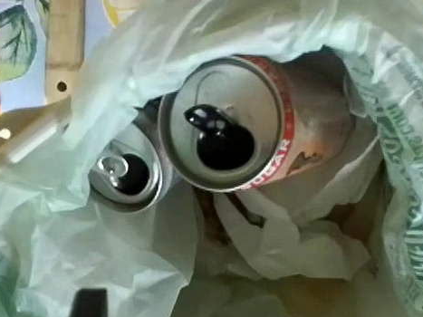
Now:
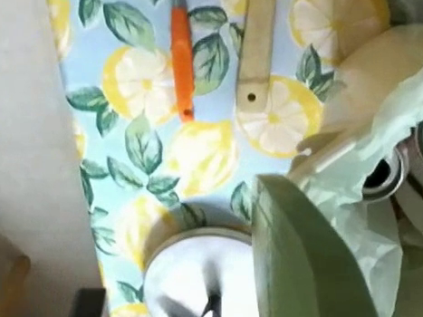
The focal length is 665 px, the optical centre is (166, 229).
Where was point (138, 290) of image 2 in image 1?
out of view
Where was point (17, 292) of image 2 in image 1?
out of view
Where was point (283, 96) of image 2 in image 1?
hidden
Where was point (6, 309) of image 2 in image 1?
out of view
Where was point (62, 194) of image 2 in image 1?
out of view
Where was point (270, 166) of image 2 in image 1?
hidden
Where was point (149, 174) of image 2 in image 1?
out of view
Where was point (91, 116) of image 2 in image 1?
out of view
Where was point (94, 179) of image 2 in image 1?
out of view
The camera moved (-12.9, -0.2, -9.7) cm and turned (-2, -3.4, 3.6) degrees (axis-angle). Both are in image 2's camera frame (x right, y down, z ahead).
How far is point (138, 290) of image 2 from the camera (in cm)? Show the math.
Same point in image 1: out of view, so can't triangulate
Estimated depth ≈ 73.1 cm
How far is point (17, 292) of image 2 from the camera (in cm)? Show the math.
Same point in image 1: out of view, so can't triangulate
Estimated depth ≈ 166.6 cm
